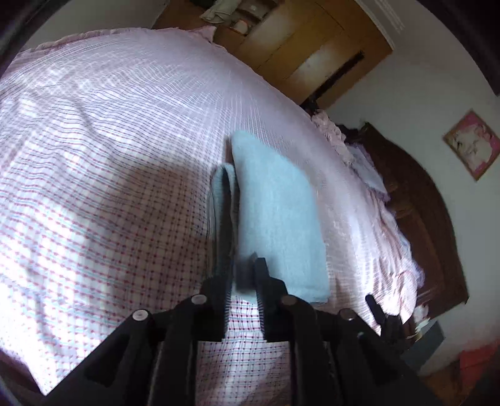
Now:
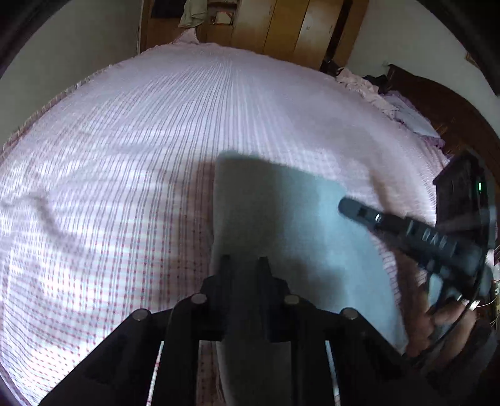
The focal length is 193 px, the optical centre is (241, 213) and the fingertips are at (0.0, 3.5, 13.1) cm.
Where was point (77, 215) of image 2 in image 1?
[117, 128]
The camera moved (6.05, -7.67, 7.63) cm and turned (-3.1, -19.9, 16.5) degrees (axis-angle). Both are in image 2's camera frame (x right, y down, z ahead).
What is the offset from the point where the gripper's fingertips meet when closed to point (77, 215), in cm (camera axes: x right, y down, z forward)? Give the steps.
Same point in image 1: (117, 128)
Lens distortion: too large to triangulate
Depth by eye ≈ 14.4 cm
Right of the camera ≈ -16.9 cm
Down from the camera ≈ 0.1 cm
Offset = (right, down, depth) - fingertips = (-16.9, 0.1, 14.4) - (0.0, 3.5, 13.1) = (-16.9, -3.4, 1.3) cm
Between the fingers? no
